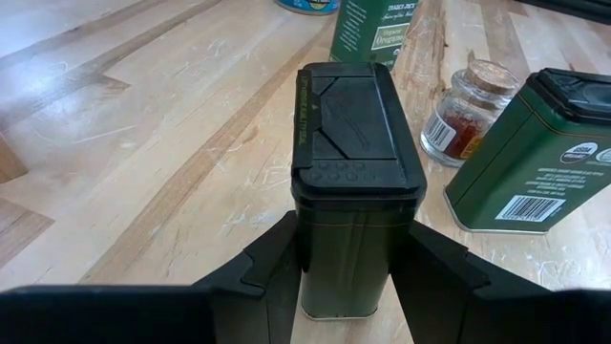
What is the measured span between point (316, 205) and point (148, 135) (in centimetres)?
14.6

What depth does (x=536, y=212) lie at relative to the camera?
16.0 centimetres

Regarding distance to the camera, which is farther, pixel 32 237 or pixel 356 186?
pixel 32 237

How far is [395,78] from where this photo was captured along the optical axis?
26.9cm

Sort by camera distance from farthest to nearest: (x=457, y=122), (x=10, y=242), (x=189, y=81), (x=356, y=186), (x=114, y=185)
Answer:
(x=189, y=81), (x=457, y=122), (x=114, y=185), (x=10, y=242), (x=356, y=186)

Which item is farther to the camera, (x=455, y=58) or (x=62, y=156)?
(x=455, y=58)

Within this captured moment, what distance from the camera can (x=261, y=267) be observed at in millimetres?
66

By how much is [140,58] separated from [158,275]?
176mm

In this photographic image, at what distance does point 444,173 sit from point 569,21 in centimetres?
51.1

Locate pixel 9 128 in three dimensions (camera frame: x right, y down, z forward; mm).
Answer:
(-159, -25, 163)

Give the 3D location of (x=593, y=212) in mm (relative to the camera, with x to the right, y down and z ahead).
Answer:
(182, 24, 195)

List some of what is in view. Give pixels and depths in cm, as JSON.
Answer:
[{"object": "dark green squarish tin", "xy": [355, 172], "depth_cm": 7.0}]

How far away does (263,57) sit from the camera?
25.8cm

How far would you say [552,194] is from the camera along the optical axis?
0.491ft

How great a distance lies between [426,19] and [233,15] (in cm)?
24.1

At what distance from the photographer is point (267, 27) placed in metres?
0.30

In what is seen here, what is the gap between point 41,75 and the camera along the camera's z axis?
198 mm

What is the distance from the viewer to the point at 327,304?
0.355 feet
